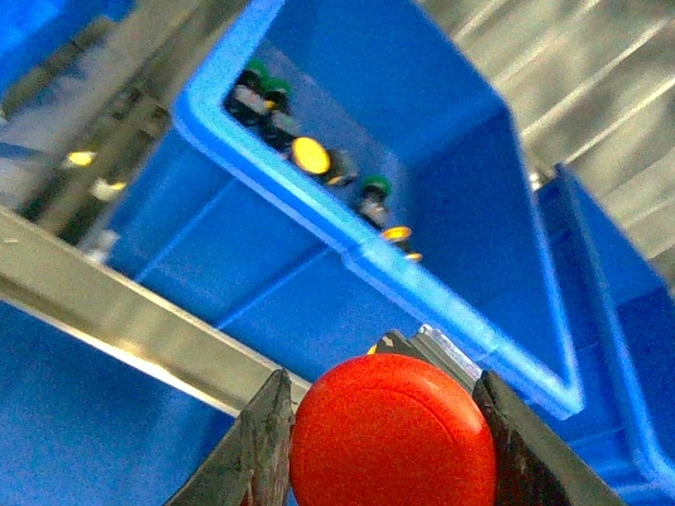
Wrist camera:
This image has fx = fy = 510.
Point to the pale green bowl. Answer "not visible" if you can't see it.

not visible

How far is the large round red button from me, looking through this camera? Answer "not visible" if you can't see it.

approximately 3.1in

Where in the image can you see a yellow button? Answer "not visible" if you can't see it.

(310, 158)

